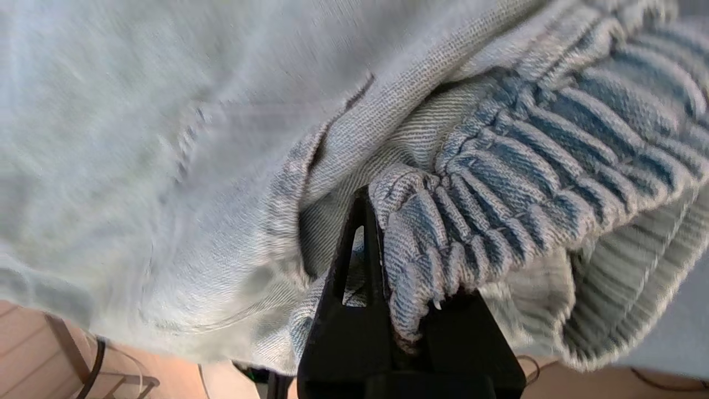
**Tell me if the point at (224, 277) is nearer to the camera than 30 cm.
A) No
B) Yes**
B) Yes

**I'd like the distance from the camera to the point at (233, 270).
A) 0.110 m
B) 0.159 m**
B) 0.159 m

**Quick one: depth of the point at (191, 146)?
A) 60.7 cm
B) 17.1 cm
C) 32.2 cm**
B) 17.1 cm

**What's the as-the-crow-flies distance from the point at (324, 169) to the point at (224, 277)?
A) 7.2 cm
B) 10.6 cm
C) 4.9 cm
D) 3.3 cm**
A) 7.2 cm

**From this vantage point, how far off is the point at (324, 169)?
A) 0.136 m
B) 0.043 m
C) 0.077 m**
A) 0.136 m

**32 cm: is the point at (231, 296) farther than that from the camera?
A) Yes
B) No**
B) No

